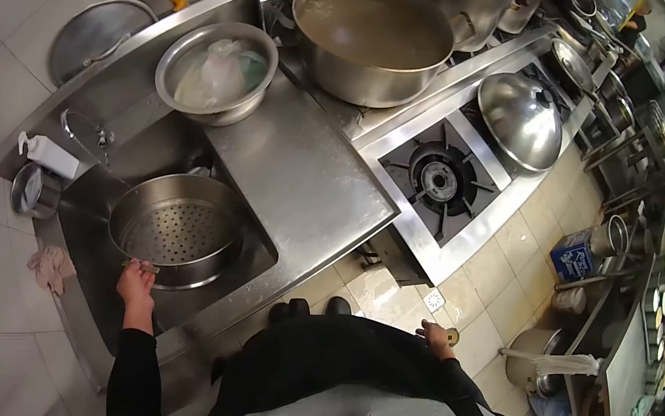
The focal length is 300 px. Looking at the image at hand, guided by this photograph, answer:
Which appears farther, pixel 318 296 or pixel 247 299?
pixel 318 296

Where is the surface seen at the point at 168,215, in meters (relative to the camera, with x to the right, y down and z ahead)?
(-0.565, 0.025, 0.918)

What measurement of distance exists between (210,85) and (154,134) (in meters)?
0.446

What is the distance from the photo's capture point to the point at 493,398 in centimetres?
131.0

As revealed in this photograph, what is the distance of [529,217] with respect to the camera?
1.676 m

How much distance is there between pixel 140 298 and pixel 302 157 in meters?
0.496

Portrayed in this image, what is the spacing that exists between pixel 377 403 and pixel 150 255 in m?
0.805

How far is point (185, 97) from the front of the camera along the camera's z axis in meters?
0.608

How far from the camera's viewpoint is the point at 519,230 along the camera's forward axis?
5.330 feet

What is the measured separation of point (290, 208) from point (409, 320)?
107.2 cm

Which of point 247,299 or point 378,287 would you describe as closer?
point 247,299

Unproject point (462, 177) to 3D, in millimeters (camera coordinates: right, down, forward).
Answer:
(418, -96, 882)

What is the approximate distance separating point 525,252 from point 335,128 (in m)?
1.578

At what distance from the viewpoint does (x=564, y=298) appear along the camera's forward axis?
4.681ft

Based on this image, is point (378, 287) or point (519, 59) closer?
point (519, 59)

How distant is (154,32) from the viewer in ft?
1.815

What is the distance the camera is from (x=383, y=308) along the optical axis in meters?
1.465

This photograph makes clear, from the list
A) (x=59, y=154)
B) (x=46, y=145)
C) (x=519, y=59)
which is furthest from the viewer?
(x=519, y=59)

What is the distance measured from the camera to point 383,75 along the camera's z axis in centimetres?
67.1

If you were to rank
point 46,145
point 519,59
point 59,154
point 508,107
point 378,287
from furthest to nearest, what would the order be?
point 378,287
point 519,59
point 508,107
point 59,154
point 46,145

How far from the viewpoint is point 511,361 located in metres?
1.308

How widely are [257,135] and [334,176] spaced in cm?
22.1

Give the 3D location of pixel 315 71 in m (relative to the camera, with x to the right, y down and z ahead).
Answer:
(-0.034, -0.340, 0.691)
